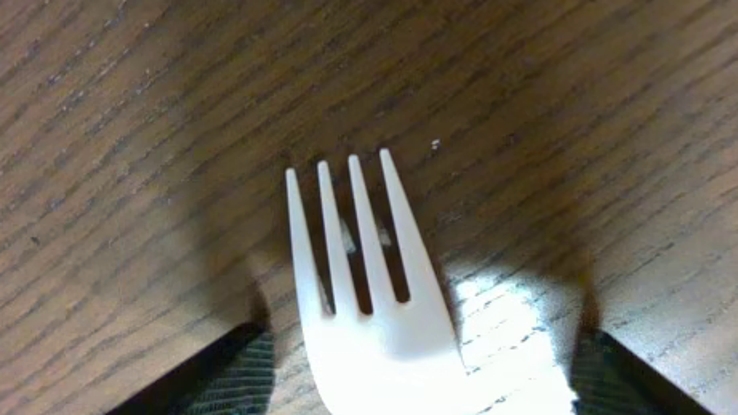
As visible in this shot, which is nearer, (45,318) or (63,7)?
(63,7)

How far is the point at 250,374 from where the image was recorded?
9.3 cm

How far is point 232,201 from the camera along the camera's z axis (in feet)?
0.286

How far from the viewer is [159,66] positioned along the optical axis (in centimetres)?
7.9

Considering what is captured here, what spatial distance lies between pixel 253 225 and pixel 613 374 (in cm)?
6.2

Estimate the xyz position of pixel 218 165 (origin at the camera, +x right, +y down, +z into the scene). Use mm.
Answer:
(-24, -7, 85)

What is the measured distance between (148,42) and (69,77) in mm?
14

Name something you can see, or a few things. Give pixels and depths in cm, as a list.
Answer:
- single white plastic fork (370, 310): 8.9 cm

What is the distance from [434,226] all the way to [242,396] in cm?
4.2

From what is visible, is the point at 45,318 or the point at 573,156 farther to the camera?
the point at 45,318

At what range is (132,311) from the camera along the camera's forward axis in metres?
0.100

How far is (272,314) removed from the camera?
0.315 feet

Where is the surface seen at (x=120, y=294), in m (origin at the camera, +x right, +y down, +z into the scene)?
(-0.044, 0.015, 0.098)

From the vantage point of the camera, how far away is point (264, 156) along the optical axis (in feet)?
0.273

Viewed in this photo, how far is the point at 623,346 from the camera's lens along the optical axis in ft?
0.275

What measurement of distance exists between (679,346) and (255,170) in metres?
0.079

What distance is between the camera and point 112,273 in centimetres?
9.7
